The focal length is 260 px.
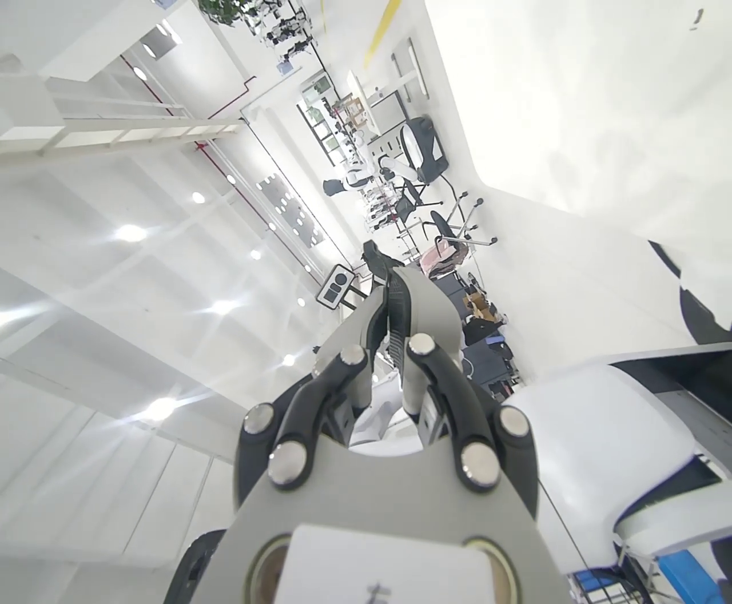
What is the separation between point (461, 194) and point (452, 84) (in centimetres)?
247.7

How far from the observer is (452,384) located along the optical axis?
7.5 cm

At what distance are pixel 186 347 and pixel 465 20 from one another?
5474 mm

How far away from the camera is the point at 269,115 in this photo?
19.993 ft

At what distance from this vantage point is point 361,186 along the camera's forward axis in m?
3.032

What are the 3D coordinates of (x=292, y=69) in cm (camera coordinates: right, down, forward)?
(-209.7, -466.8, 559.1)

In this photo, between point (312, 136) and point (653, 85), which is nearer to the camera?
point (653, 85)

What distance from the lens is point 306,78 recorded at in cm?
568.9

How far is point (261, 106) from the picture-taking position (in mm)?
5940

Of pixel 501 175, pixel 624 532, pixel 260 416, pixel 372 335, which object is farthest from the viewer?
pixel 501 175

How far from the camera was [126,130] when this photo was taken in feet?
14.262

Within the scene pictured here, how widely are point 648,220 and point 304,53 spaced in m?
7.384

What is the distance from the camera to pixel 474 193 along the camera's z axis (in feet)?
8.597

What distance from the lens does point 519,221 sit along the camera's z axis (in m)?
2.036

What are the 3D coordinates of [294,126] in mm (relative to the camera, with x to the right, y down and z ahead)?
(-2284, -3786, 6179)

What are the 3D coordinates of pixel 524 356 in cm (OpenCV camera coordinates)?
(203.6, 109.8, 378.5)

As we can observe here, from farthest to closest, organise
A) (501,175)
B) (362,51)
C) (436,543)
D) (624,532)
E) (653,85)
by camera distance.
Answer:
1. (362,51)
2. (501,175)
3. (624,532)
4. (653,85)
5. (436,543)

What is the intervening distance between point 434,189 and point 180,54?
5.863 meters

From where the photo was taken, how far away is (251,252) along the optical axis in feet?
20.843

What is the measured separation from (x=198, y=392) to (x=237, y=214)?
13.977 ft

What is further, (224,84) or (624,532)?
(224,84)

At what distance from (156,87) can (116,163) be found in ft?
6.493

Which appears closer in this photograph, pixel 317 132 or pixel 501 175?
pixel 501 175
